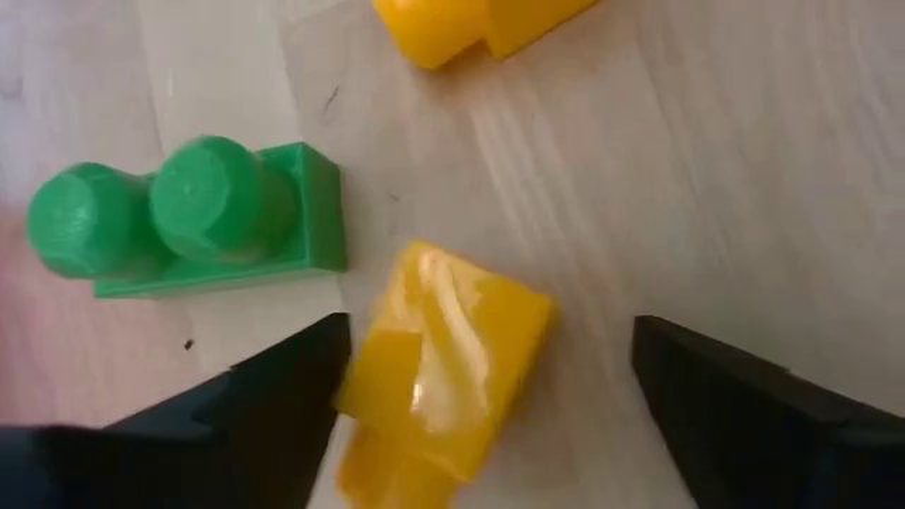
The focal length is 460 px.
### the depth at the yellow block @ (441, 371)? Report lengths in millimetres.
82

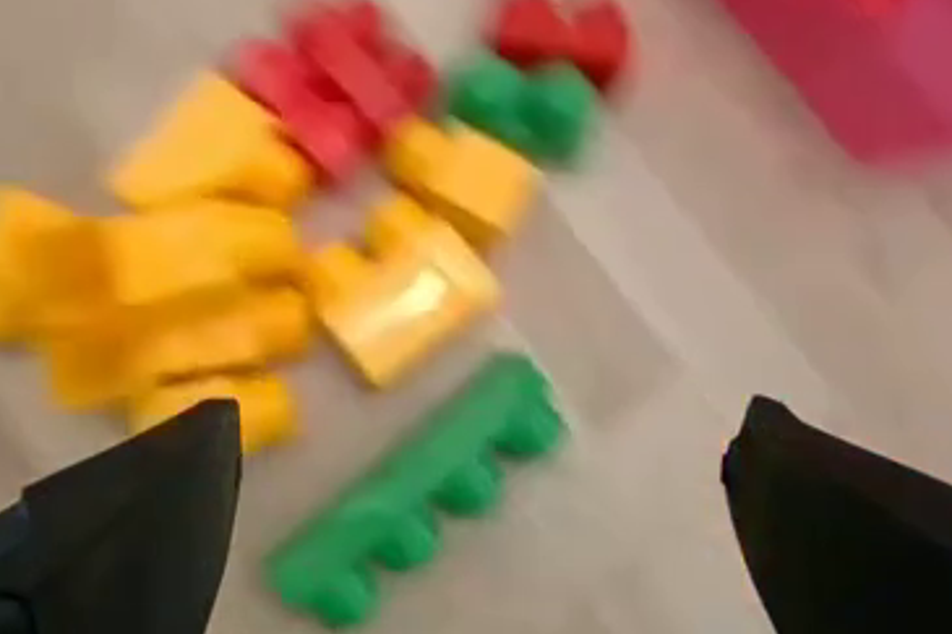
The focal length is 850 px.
### the depth at the long green brick @ (408, 494)? Report lengths in millimetres.
321

